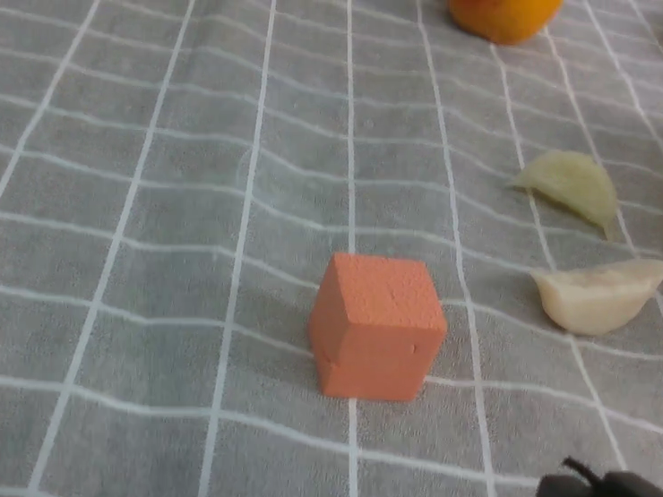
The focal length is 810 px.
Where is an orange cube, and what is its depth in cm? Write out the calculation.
Pixel: (379, 328)
Edges: (369, 398), (385, 258)
Apparent size = √((385 - 369)² + (398 - 258)²) = 141 px
Real size ≈ 4.9 cm
Depth = focal length · real size / apparent size = 810 · 4.9 / 141 = 28.1 cm
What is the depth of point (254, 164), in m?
0.36
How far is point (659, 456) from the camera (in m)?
0.29
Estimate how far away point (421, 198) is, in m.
0.38
